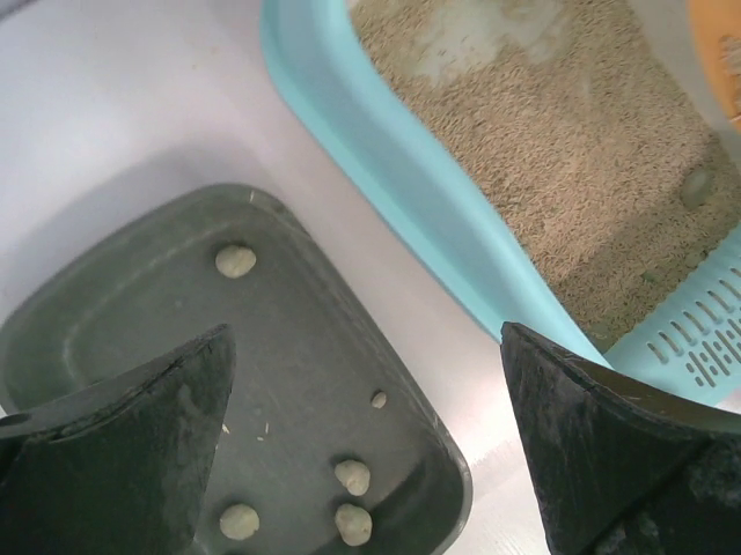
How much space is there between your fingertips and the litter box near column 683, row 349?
The litter box near column 683, row 349 is located 30.9 cm from the end effector's fingertips.
